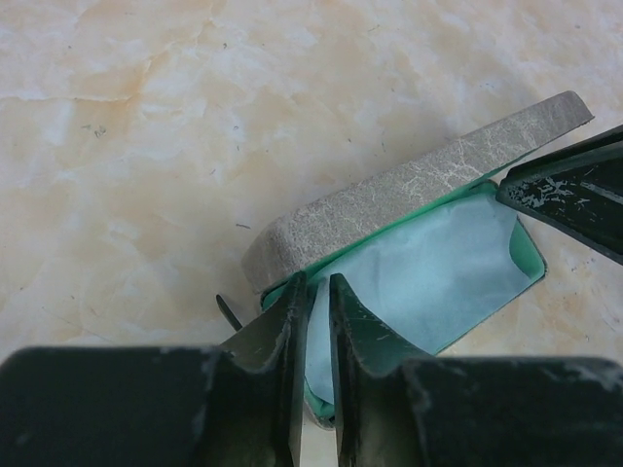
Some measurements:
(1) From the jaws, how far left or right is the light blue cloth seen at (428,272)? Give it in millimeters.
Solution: 57 millimetres to the right
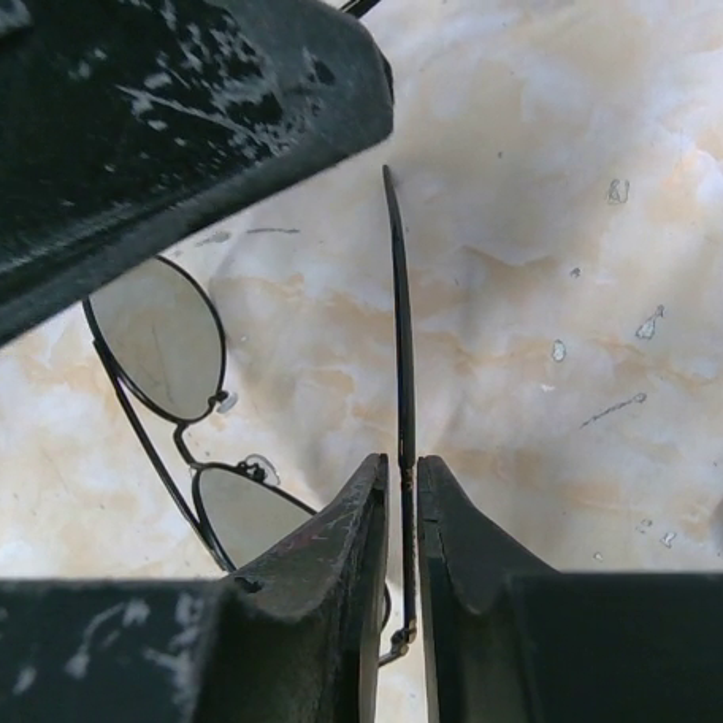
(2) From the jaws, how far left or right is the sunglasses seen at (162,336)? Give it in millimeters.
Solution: 85 millimetres to the left
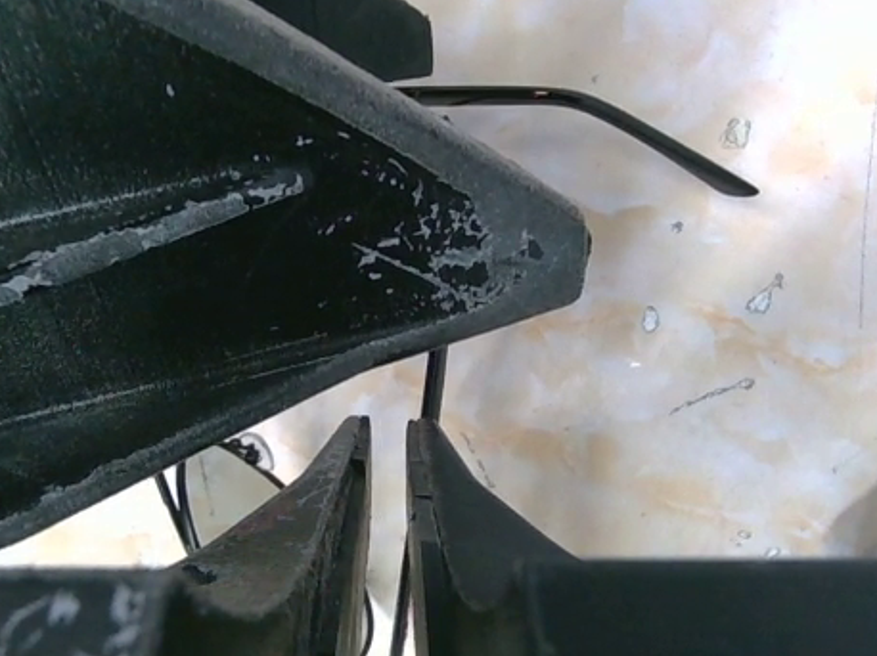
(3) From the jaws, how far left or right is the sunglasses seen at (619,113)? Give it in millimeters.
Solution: 55 millimetres to the right
